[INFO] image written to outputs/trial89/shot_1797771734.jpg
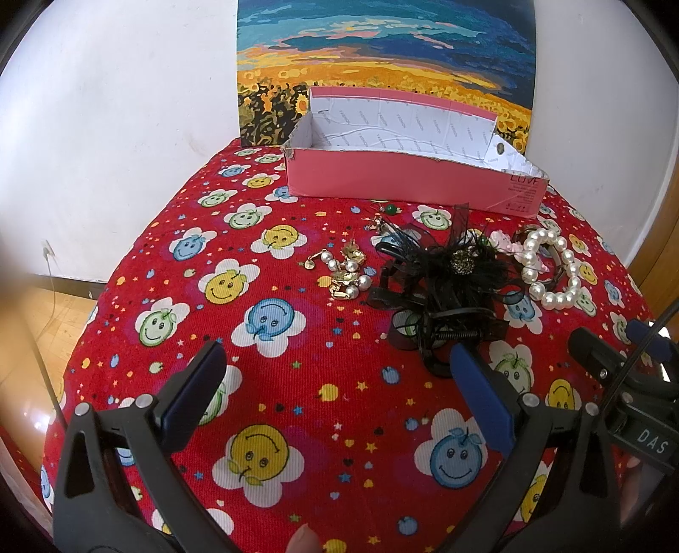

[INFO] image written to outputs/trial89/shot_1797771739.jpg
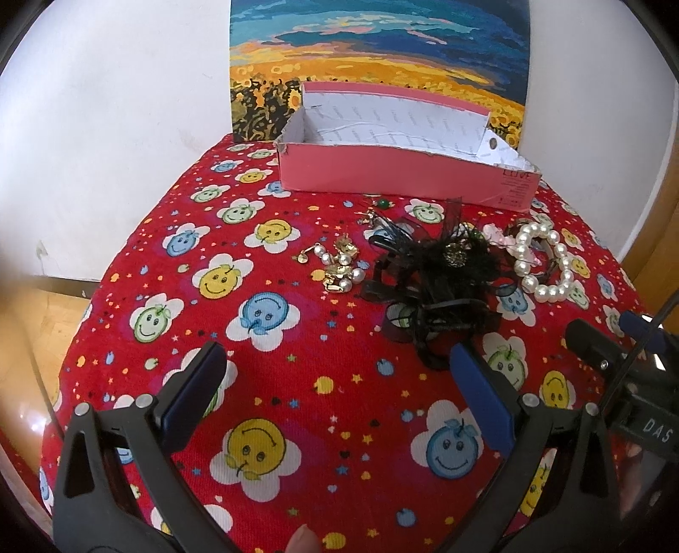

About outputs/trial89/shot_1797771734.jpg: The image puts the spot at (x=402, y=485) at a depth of 0.078 metres.
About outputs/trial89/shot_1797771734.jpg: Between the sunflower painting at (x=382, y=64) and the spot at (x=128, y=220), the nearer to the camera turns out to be the sunflower painting at (x=382, y=64).
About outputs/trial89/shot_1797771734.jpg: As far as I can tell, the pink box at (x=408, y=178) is 0.211 metres from the camera.
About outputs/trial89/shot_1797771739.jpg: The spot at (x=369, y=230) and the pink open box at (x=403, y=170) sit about 0.067 metres from each other.
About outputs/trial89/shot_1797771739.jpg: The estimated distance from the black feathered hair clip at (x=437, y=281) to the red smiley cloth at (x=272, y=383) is 0.093 metres.
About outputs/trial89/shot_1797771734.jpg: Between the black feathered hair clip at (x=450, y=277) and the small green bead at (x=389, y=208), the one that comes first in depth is the black feathered hair clip.
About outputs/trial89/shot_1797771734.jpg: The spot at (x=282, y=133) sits 0.356 metres from the camera.
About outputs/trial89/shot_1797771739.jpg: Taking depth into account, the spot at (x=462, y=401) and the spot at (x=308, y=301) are 0.099 metres apart.
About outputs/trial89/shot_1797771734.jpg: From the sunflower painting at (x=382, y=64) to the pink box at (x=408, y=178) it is 0.230 metres.
